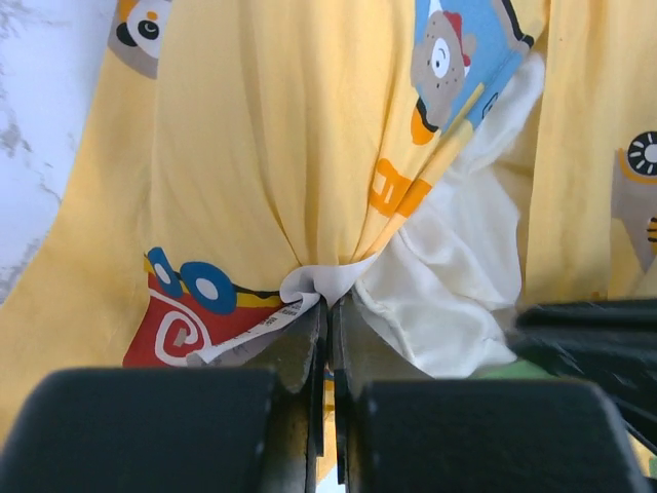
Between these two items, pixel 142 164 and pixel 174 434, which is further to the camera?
pixel 142 164

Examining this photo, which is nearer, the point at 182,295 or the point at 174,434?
the point at 174,434

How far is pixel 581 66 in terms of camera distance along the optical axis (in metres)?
0.147

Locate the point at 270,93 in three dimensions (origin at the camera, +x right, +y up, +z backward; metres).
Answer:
(-0.018, 0.044, -0.114)

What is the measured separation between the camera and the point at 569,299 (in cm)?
15.6

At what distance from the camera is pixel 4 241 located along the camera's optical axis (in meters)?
0.140

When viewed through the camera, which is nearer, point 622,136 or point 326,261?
point 326,261

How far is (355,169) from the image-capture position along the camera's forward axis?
0.387ft

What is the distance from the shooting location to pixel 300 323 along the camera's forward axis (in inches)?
4.21

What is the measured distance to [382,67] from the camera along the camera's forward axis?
0.115 metres

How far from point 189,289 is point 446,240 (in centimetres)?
9.0

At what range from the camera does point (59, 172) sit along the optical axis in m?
0.148

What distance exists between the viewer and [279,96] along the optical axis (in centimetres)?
11.4

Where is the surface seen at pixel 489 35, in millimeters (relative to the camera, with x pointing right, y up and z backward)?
(49, 68, -127)

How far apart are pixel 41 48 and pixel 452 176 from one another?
0.158 m

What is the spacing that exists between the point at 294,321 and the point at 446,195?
2.91 inches

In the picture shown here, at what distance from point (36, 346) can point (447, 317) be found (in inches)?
5.82

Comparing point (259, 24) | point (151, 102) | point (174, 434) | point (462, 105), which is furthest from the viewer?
point (151, 102)

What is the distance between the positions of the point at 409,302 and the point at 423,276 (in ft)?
0.034

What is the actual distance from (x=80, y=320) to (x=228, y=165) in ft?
0.281

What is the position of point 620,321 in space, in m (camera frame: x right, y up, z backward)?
(0.092, -0.024, -0.128)

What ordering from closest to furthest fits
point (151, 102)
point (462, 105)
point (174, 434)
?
point (174, 434)
point (462, 105)
point (151, 102)

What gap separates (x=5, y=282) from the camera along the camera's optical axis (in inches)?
5.51
